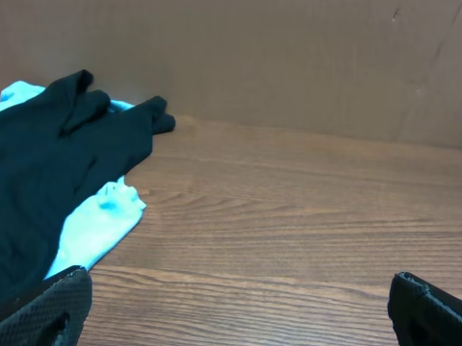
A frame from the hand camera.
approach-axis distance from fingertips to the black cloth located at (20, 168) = 0.236 meters
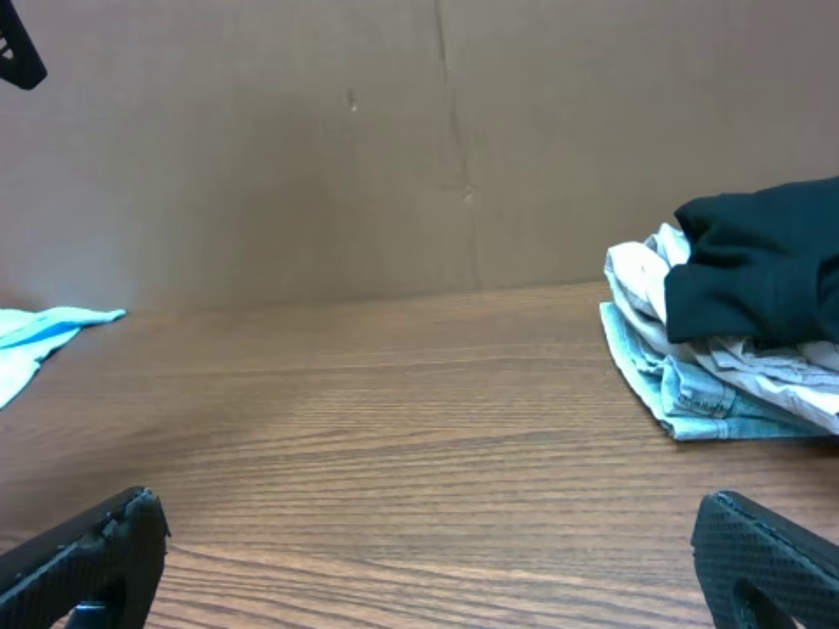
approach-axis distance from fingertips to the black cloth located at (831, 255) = 0.219 meters
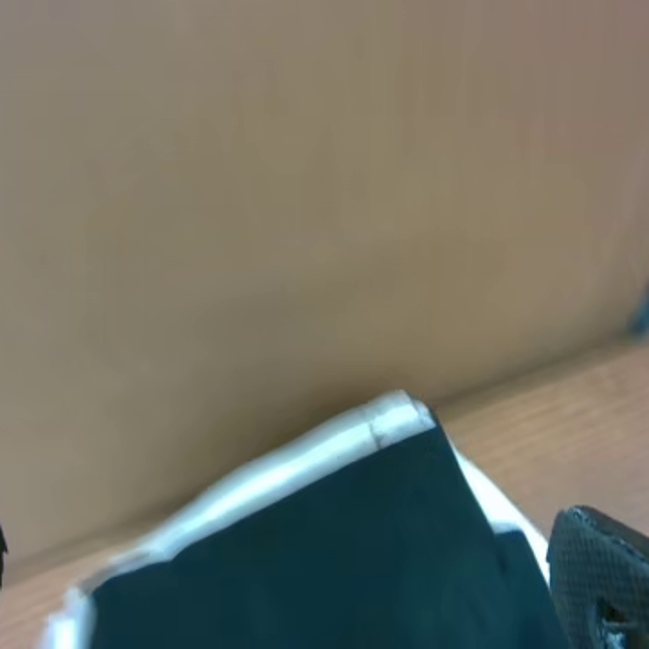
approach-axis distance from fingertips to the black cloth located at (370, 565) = 0.127 meters
